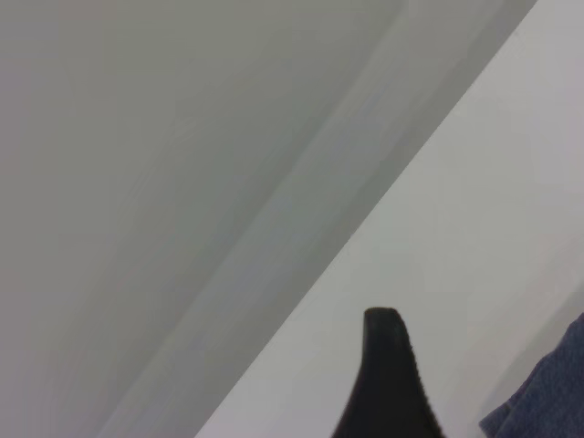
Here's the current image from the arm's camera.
**Question:** How far off is the point at (147, 401) from whoever took this picture in cm?
**Answer:** 41.5 centimetres.

**Question:** I'd like the distance from the camera to the point at (293, 370). Answer in cm.
**Answer:** 35.6 centimetres.

**Question:** What distance separates the point at (516, 312) from the camera in cm?
**Answer:** 29.1 centimetres.

**Question:** Please estimate how far the point at (343, 120) lies from the point at (251, 98). Answer in cm.
**Answer:** 7.2 centimetres.

**Question:** what is distance of the point at (343, 120) to the camera
Answer in cm.
**Answer:** 42.3 centimetres.

**Question:** Taking depth into account, what's the distance between the point at (293, 370) and the point at (516, 312) in cm?
**Answer:** 14.1 centimetres.

**Question:** Along the viewing direction, how far away is the point at (330, 45) in cm?
**Answer:** 42.2 centimetres.

**Question:** How far are the point at (421, 401) and the point at (330, 45) from each other in cm?
**Answer:** 37.2 centimetres.

